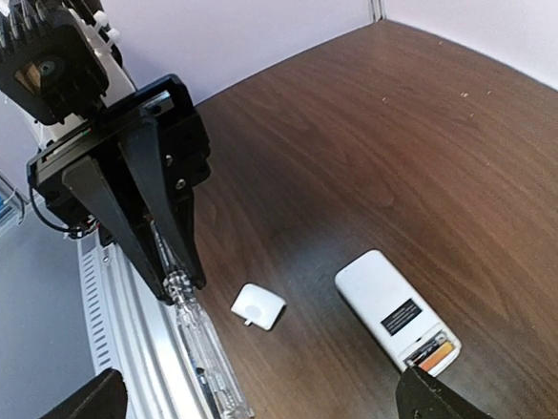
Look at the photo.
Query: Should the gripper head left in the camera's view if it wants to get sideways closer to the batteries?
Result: no
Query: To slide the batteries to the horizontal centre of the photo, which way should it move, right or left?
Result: left
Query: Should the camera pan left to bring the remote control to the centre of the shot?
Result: no
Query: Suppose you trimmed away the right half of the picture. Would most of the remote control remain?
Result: no
